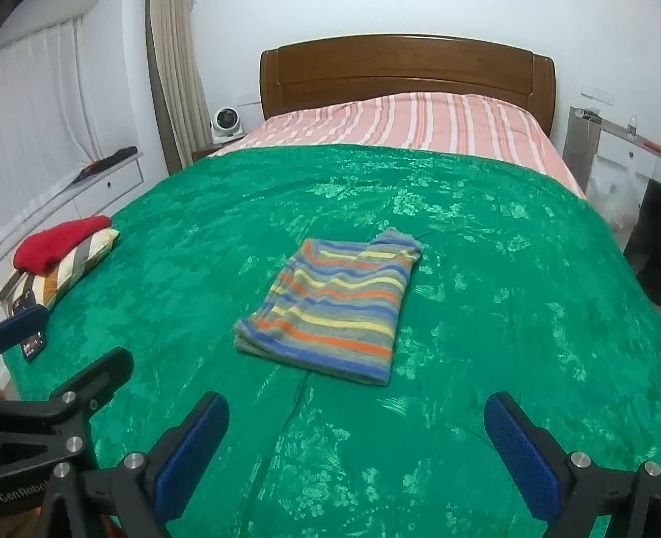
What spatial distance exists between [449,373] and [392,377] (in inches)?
2.51

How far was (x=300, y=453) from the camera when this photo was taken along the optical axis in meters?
0.241

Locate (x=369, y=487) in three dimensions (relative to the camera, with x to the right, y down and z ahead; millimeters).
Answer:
(30, 184, 208)

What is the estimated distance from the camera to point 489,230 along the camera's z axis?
52.8cm

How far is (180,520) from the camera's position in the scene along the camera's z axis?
0.625 ft

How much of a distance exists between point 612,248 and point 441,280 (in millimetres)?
542

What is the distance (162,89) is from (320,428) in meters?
2.494

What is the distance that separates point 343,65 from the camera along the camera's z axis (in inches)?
59.87

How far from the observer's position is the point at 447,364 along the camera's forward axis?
304 mm

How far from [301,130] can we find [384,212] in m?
1.057

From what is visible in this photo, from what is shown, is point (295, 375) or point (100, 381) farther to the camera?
point (295, 375)

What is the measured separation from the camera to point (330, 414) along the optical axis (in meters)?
0.272

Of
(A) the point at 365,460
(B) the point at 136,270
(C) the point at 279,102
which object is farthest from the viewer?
(C) the point at 279,102

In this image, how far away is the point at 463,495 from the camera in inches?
7.31

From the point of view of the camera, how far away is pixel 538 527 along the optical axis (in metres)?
0.141

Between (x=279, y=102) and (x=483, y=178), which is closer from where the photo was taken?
(x=483, y=178)

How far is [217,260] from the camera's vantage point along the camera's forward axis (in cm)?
52.1

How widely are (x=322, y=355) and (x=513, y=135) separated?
1.358 metres

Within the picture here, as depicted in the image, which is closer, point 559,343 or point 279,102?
point 559,343

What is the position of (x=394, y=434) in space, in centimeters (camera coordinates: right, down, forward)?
(5.8, 15.3, 24.7)

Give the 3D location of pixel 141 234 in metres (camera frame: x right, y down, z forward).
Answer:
(-0.492, -0.104, 0.678)

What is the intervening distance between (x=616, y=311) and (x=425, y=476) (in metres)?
0.407

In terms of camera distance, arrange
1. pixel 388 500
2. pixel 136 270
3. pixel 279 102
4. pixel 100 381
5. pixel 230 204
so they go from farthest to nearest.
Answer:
pixel 279 102, pixel 230 204, pixel 136 270, pixel 388 500, pixel 100 381
